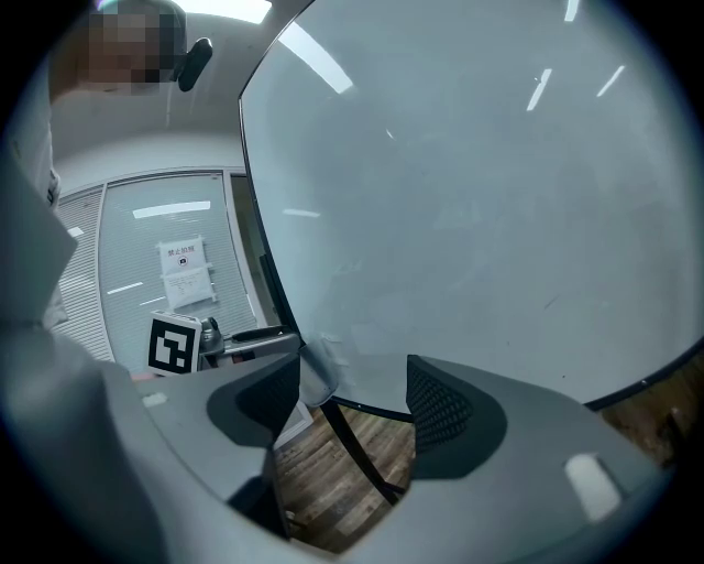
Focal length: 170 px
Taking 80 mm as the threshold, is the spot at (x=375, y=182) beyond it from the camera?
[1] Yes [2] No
1
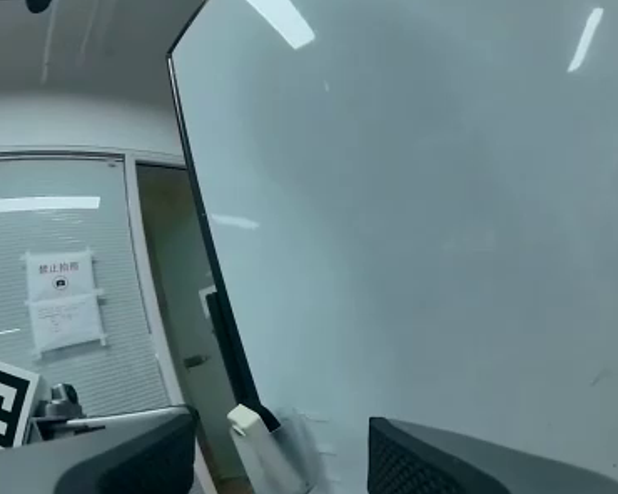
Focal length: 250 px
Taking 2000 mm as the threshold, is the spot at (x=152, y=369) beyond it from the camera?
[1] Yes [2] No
2
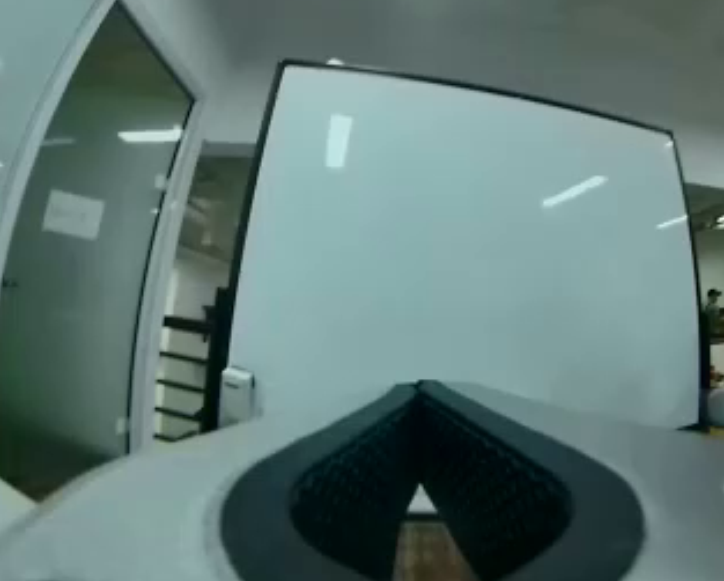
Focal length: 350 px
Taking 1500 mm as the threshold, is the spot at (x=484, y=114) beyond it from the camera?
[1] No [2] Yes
1
